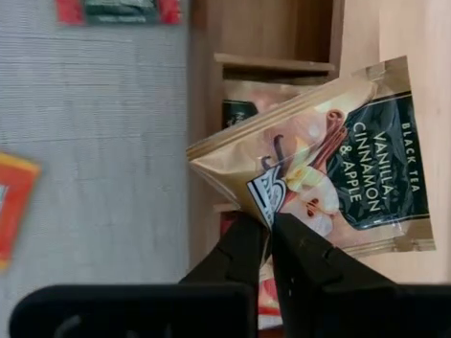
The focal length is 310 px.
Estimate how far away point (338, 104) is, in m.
0.103
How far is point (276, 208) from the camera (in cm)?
10.2
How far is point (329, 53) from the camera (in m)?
0.176
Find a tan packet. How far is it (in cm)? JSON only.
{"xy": [318, 161], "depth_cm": 10.6}
